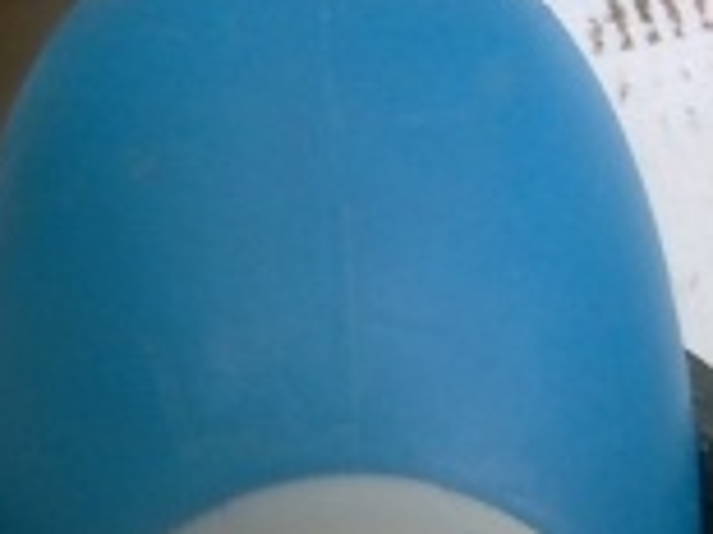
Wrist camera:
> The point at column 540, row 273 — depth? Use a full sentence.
Seen from the camera, the point at column 540, row 273 lies at a depth of 80 mm.
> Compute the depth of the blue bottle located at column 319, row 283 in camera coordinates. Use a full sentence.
The camera sees the blue bottle located at column 319, row 283 at a depth of 74 mm.
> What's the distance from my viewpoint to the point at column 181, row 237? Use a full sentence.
The depth at the point at column 181, row 237 is 74 mm.
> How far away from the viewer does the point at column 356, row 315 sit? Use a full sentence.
In this image, the depth of the point at column 356, row 315 is roughly 74 mm.
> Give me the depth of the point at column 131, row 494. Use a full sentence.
The distance from the camera to the point at column 131, row 494 is 70 mm.
